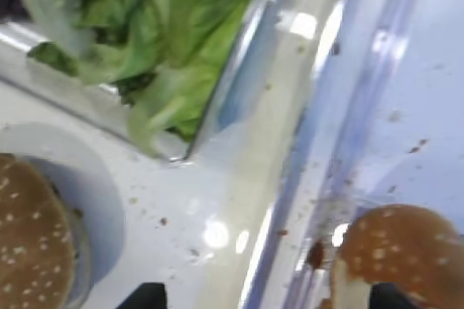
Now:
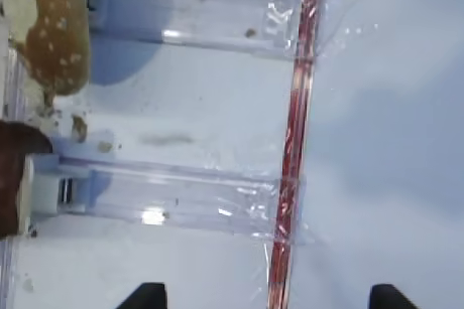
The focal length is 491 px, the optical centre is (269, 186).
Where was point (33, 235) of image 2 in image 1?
out of view
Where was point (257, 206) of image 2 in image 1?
out of view
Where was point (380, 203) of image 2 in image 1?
out of view
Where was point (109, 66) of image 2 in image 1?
out of view
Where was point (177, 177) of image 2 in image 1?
out of view
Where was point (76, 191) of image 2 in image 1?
out of view
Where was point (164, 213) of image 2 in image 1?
out of view
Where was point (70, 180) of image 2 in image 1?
out of view
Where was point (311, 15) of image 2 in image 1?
out of view
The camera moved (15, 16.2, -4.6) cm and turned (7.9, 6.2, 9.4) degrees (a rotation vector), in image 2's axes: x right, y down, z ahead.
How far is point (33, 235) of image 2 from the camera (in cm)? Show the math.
In image 1: out of view, so can't triangulate
Depth ~ 29.7 cm
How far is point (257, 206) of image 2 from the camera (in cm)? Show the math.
In image 1: out of view, so can't triangulate
Depth ~ 29.1 cm
